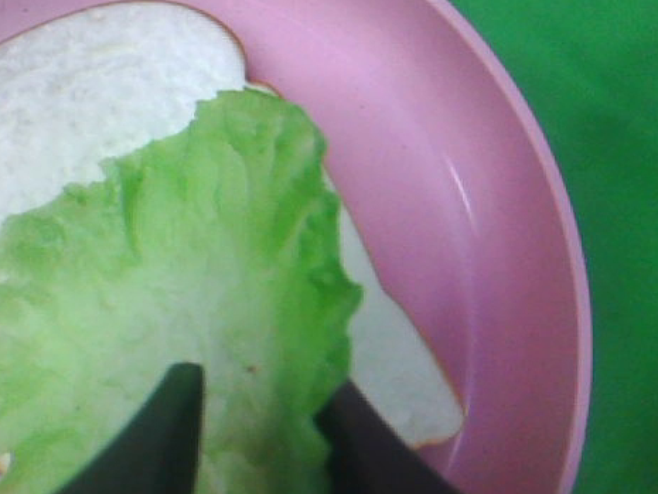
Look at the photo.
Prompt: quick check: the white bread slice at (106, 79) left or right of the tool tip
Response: left

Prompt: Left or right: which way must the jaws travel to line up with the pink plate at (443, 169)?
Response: right

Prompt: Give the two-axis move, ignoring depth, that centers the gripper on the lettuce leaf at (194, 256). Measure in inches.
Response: left by 0.4, up by 1.1

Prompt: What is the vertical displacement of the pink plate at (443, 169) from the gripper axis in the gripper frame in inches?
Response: up by 0.9

